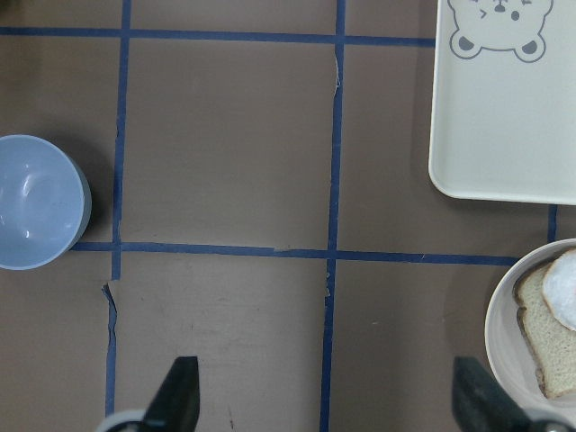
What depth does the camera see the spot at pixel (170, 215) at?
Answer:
46.6 cm
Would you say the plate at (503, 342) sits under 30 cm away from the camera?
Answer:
no
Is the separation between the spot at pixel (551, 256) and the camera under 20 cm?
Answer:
no
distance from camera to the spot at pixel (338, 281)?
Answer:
46.3 cm
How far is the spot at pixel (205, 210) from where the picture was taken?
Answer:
46.5 cm
